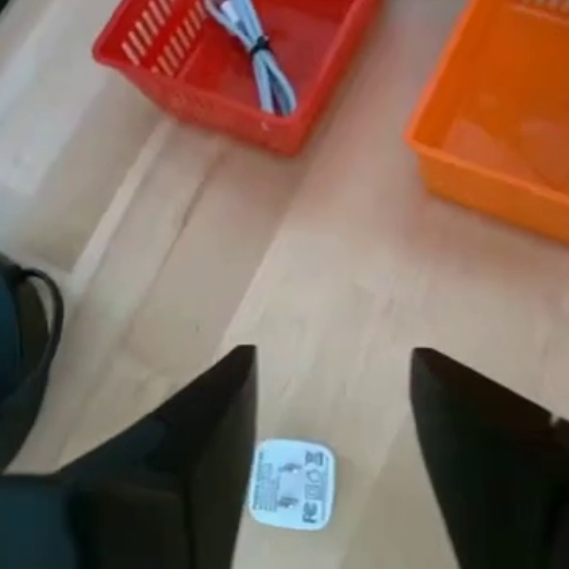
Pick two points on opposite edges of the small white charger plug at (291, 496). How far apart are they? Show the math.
Physical size ≈ 3.2 cm
Edges: (291, 439), (291, 529)
Size in pixels = 529 − 439 = 90 px
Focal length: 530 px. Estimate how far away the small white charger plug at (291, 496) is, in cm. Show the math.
Distance from the camera = focal length × physical size / size in pixels = 530 × 3.2 / 90 = 18.8 cm
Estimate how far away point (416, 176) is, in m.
0.273
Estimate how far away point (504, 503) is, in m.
0.069
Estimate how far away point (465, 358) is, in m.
0.242
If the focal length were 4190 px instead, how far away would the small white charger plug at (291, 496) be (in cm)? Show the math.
Distance from the camera = focal length × physical size / size in pixels = 4190 × 3.2 / 90 = 149.0 cm
